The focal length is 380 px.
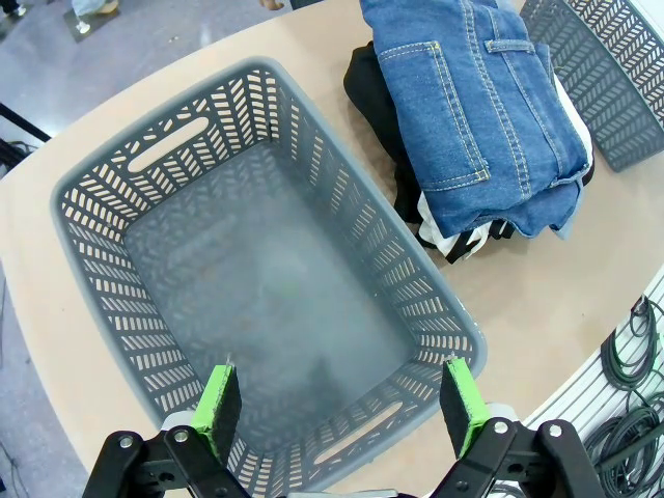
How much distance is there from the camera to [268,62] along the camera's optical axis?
27.9cm

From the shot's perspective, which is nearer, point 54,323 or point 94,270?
point 94,270

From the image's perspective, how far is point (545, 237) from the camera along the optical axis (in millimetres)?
402

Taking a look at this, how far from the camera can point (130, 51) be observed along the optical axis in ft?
4.638

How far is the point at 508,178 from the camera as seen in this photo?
0.952 feet

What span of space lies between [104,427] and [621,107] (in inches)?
28.90

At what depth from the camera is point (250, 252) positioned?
37.1 centimetres

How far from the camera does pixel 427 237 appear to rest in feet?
1.210

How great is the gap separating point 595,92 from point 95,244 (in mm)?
616

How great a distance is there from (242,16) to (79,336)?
1.673 metres

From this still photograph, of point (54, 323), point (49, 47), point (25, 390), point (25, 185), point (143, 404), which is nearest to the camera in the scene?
point (143, 404)

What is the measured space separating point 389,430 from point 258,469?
0.138m

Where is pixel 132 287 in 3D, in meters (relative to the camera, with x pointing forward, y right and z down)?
(0.321, -0.188, 0.034)

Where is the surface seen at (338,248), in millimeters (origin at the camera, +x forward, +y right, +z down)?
(379, 8, -4)

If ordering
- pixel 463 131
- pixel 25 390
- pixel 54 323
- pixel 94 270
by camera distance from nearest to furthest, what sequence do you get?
pixel 94 270, pixel 463 131, pixel 54 323, pixel 25 390

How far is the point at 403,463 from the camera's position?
340mm

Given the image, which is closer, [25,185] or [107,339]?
[107,339]

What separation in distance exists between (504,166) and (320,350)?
0.788ft

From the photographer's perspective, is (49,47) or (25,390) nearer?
(25,390)

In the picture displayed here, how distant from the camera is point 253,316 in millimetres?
359

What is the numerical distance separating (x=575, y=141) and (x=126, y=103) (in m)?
0.512

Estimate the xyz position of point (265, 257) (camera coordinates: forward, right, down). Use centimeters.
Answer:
(37.1, -6.6, 0.6)

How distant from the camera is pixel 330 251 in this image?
0.378 metres
